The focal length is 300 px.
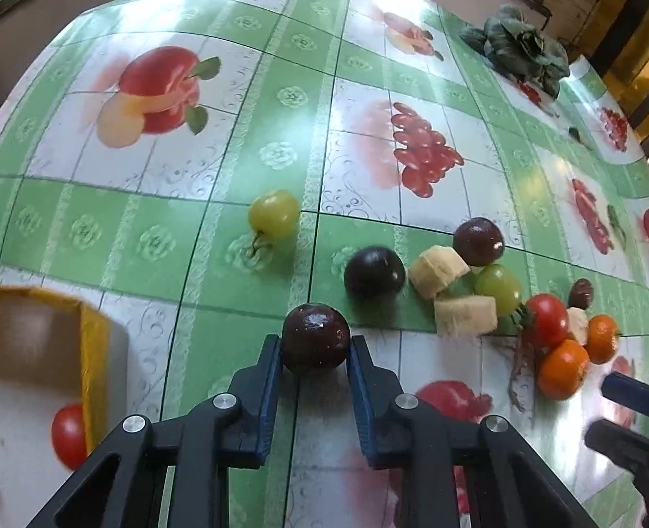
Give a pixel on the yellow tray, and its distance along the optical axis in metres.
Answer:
[93,346], 0.085 metres

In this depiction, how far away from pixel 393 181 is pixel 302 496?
17.8cm

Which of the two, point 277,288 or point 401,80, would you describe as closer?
point 277,288

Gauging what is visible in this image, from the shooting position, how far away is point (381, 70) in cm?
23.1

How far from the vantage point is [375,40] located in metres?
0.244

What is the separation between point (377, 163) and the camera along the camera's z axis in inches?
7.19

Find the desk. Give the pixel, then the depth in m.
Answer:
(238, 227), 0.152 m

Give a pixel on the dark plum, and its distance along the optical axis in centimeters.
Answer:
(315, 338), 10.9 centimeters

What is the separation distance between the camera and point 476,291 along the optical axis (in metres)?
0.149

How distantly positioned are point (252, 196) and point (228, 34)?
0.495ft

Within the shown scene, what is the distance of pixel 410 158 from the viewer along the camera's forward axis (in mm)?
190

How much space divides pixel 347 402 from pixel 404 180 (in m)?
0.133

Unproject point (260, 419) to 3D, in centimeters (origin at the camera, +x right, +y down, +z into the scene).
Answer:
(-1.7, 4.2, 7.4)

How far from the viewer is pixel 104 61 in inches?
5.67

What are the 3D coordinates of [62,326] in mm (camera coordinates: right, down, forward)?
(-134, 31, 109)

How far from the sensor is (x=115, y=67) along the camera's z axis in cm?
14.6

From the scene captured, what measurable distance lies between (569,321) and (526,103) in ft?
0.971

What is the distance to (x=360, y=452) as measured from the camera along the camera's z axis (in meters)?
0.117

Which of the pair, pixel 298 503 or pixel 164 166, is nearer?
pixel 298 503
